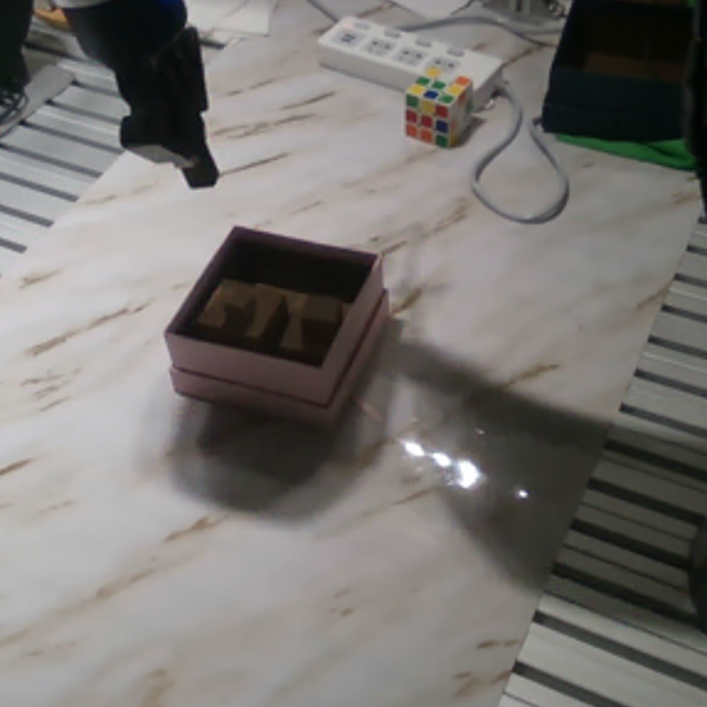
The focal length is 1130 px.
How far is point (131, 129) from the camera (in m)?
0.75
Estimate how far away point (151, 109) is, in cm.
77.3
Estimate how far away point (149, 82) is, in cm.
75.1
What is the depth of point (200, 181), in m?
0.83
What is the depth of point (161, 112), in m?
0.78
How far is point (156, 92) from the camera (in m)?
0.76
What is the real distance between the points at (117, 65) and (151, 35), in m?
0.03
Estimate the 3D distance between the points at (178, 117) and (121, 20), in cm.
8.8
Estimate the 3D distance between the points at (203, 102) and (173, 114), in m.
0.04
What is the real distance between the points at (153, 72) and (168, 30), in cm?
3.4
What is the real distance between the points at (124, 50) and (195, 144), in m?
0.10
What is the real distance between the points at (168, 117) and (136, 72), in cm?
5.6
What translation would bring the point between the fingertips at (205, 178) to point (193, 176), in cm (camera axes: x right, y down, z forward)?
-0.6, 0.3, -2.4
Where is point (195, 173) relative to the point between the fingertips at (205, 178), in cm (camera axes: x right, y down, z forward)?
-0.4, 0.2, -2.6
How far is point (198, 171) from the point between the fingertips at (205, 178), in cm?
2.8
